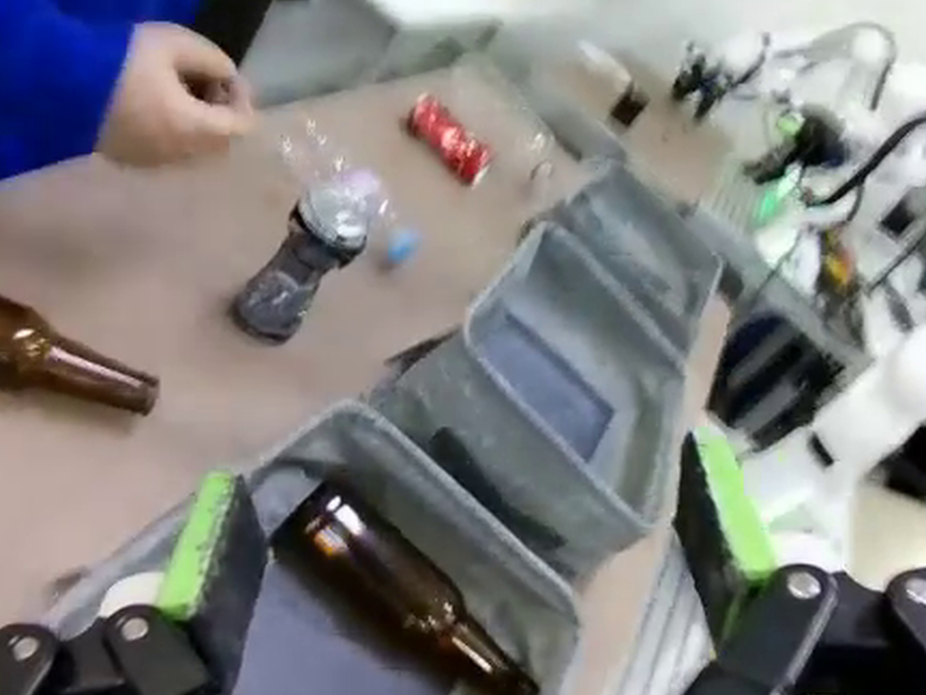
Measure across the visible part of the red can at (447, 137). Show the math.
True size ~ 12.5 cm
Endpoints: (414, 105), (485, 173)
Size in the image = sqrt((485 - 414)**2 + (173 - 105)**2) = 98 px
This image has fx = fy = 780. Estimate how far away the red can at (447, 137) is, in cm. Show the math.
Depth = focal length * true size / size in the image = 780 * 12.5 / 98 = 99.5 cm
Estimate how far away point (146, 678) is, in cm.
8.7
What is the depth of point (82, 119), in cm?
44.4
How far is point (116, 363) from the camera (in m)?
0.453
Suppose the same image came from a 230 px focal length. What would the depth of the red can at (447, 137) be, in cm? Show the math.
Depth = focal length * true size / size in the image = 230 * 12.5 / 98 = 29.3 cm
